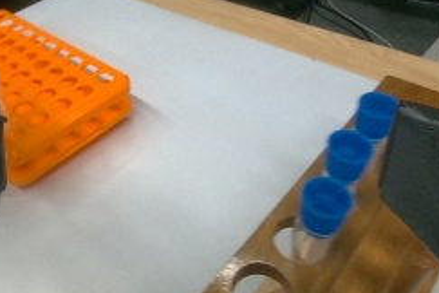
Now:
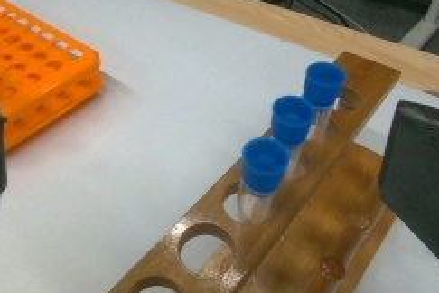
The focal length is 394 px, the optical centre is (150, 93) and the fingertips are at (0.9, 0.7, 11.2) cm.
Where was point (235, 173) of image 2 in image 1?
[285, 208]
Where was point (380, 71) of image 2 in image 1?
[428, 96]
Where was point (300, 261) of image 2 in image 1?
out of view
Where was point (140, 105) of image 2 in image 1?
[171, 130]
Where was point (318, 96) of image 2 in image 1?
[372, 128]
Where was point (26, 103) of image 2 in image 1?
[58, 129]
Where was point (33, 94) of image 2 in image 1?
[65, 120]
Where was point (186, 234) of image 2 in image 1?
[239, 274]
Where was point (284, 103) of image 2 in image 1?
[339, 138]
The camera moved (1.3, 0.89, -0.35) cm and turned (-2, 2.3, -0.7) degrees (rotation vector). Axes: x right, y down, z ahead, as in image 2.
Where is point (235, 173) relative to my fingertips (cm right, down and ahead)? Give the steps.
Match in image 1: (285, 208)
Lens distortion: small
Without the rotation = (285, 208) rotated by (2, -2.3, 0.7) degrees = (265, 193)
Disparity in x = 265 − 235 = 30 px
Pixels from centre = 265 − 150 = 115 px
Depth = (focal length × move right − pixels from centre × move ahead) ÷ disparity = (394 × 1.3 − 115 × (-0.35)) ÷ 30 = (512.2 − (-40.25)) ÷ 30 = 552.45 ÷ 30 = 18.4 cm
Right of the camera = (x − centre x) × depth ÷ focal length = (235 − 150) × 18.4 ÷ 394 = 4.0 cm
Down from the camera = (y − centre y) × depth ÷ focal length = (173 − 93) × 18.4 ÷ 394 = 3.7 cm
Offset = (right, down, depth) − fingertips = (4.0, 3.7, 18.4) − (0.9, 0.7, 11.2) = (3.1, 3.0, 7.2) cm
Between the fingers? no
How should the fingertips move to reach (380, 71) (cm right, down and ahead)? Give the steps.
Match in image 1: (428, 96)
Lens distortion: small
Without the rotation = (428, 96) rotated by (2, -2.3, 0.7) degrees = (405, 86)
Disparity in x = 405 − 380 = 25 px
Pixels from centre = 405 − 150 = 255 px
Depth = (focal length × move right − pixels from centre × move ahead) ÷ disparity = (394 × 1.3 − 255 × (-0.35)) ÷ 25 = (512.2 − (-89.25)) ÷ 25 = 601.45 ÷ 25 = 24.1 cm
Right of the camera = (x − centre x) × depth ÷ focal length = (380 − 150) × 24.1 ÷ 394 = 14.1 cm
Down from the camera = (y − centre y) × depth ÷ focal length = (71 − 93) × 24.1 ÷ 394 = -1.3 cm
Offset = (right, down, depth) − fingertips = (14.1, -1.3, 24.1) − (0.9, 0.7, 11.2) = (13.2, -2.0, 12.9) cm
Between the fingers? no
